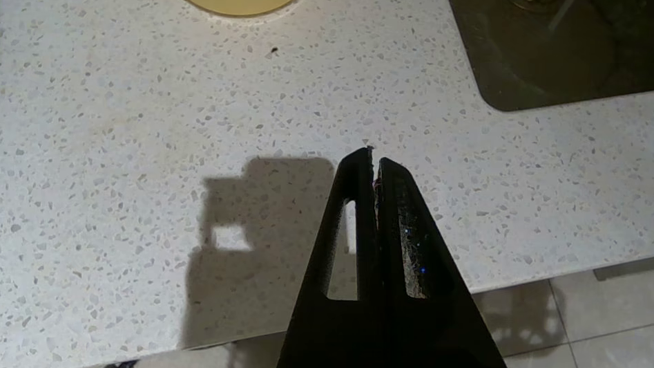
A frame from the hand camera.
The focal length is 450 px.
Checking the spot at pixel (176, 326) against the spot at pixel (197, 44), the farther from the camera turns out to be the spot at pixel (197, 44).
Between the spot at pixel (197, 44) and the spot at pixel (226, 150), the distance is 0.08 m.
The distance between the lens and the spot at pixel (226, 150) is 0.26 m.
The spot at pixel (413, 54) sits 0.29 m from the camera.
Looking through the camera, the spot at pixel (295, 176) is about 0.26 m away.
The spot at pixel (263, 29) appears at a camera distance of 0.29 m.
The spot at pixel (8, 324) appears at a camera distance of 0.23 m.
